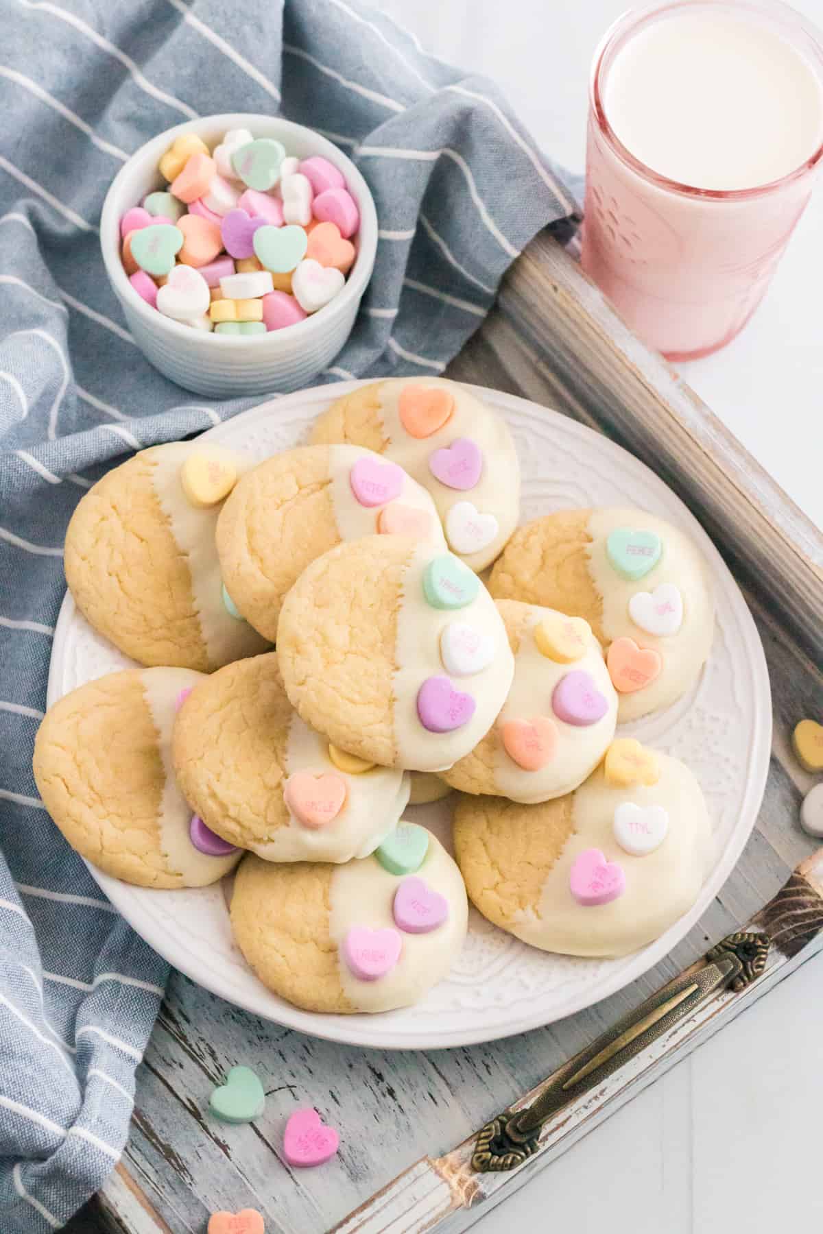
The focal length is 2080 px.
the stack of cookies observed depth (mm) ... 545
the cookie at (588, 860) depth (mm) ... 568
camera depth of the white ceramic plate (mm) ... 582
